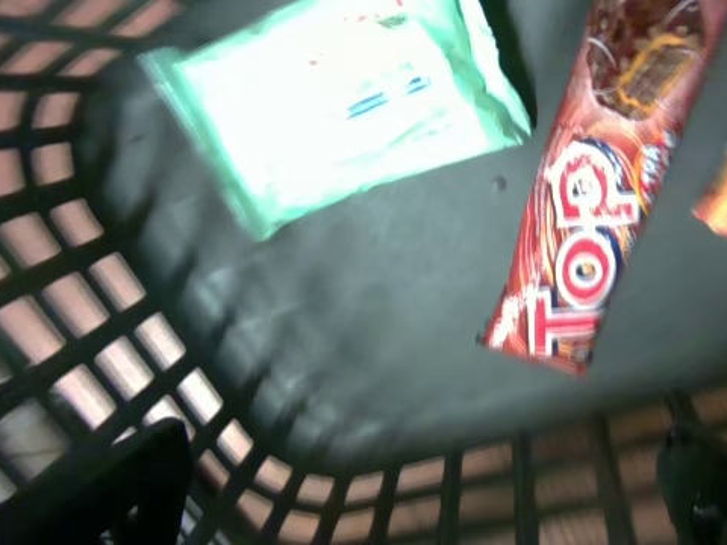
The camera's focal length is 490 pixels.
If the packet at 650,37 is handed over to where the light green toilet tissue pack at 353,93 sits, which way does it travel in the image, left or right?
(A) left
(B) right
A
Which side of the packet at 650,37 is its near side to the gripper, left or right, as the camera sees it?
(A) right
(B) left
B
